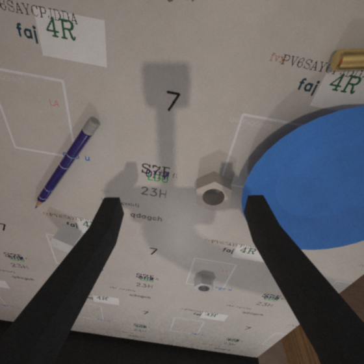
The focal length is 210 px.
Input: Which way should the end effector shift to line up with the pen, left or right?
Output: left
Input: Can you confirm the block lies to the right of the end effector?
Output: no
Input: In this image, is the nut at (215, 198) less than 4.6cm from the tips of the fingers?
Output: no
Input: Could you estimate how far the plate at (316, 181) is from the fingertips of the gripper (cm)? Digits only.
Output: 14.0
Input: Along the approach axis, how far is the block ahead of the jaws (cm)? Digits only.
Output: 6.1
